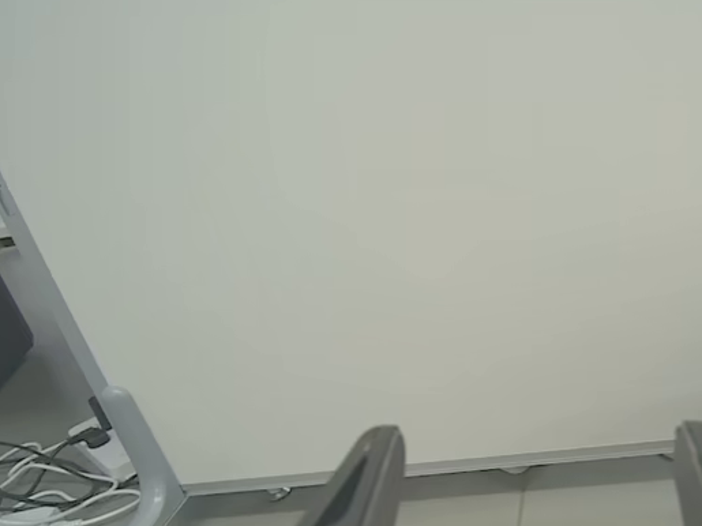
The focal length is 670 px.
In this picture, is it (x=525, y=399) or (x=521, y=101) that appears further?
(x=525, y=399)

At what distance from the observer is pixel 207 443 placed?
94.6cm

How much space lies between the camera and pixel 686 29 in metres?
0.600

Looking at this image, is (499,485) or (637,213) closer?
(637,213)

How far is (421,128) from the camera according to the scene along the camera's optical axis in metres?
0.705

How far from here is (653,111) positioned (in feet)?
2.082

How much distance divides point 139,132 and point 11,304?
4.387 ft

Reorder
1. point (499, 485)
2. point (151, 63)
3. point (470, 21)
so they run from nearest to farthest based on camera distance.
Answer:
point (470, 21) → point (151, 63) → point (499, 485)

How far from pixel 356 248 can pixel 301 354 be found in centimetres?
16.2

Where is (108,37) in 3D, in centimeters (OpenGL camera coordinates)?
(-22.7, 21.5, -75.4)

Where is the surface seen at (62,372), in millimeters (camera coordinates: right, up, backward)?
(-648, -262, -1742)

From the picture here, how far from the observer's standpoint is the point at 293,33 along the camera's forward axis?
70.3 centimetres

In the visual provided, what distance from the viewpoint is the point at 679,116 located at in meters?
0.630

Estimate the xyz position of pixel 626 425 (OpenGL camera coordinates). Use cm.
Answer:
(33.6, -20.3, -78.0)

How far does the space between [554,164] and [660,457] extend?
17.48 inches

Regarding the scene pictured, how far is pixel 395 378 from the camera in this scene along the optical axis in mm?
835

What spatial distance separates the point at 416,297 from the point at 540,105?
257mm

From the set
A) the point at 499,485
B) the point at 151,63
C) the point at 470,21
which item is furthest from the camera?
the point at 499,485

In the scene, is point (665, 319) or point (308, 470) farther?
point (308, 470)

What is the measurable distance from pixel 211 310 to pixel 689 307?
0.555 m

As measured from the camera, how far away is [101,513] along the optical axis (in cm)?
111.7

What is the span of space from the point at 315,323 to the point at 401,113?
27.1 centimetres

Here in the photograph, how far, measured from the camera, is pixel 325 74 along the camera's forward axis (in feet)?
2.331
